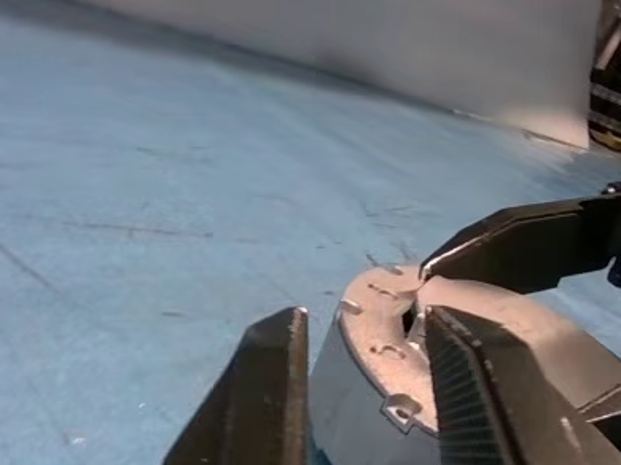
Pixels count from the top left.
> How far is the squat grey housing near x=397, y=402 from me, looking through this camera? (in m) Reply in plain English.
The depth of the squat grey housing near x=397, y=402 is 0.123 m.
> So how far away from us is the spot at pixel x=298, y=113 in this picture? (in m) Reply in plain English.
The distance between the lens and the spot at pixel x=298, y=113 is 0.482 m.
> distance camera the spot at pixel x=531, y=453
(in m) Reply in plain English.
The camera depth at the spot at pixel x=531, y=453 is 0.064 m.
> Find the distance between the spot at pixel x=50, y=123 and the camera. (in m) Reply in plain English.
From the viewpoint of this photo, the spot at pixel x=50, y=123 is 0.285 m away.
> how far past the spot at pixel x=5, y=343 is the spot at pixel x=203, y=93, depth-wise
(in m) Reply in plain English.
The camera's distance to the spot at pixel x=203, y=93 is greater than its distance to the spot at pixel x=5, y=343 by 0.290 m.
